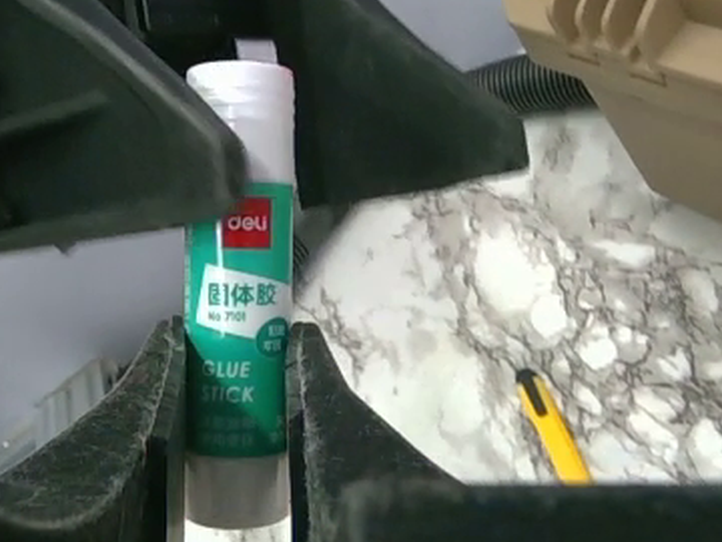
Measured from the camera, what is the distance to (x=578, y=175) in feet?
1.906

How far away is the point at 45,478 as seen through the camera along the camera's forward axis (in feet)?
0.247

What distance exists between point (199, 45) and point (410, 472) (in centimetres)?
15.8

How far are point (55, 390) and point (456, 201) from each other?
45.9 centimetres

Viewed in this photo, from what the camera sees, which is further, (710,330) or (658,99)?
(710,330)

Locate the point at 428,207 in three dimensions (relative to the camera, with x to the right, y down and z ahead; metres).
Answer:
(0.054, -0.052, 0.650)

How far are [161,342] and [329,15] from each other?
0.354ft

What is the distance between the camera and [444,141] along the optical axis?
181 millimetres

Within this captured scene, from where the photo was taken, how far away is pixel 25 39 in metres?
0.147

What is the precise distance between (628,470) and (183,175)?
38.1 cm

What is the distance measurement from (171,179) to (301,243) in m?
0.548

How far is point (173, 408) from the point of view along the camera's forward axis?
0.102m

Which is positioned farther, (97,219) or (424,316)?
(424,316)

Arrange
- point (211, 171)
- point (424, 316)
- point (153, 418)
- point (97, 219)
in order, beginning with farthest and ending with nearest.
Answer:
1. point (424, 316)
2. point (97, 219)
3. point (211, 171)
4. point (153, 418)

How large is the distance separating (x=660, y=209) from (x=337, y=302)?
25.1 centimetres

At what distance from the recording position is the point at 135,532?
0.064 metres

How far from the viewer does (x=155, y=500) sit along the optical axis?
0.073 metres

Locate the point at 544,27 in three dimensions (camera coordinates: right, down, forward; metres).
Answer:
(0.088, -0.118, 0.384)

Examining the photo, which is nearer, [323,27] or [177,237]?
[323,27]

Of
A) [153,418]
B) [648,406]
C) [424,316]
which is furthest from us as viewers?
[424,316]

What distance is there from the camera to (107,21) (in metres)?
0.136

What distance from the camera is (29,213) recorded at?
0.155m

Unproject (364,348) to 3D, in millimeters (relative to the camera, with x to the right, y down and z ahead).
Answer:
(1, 57, 598)
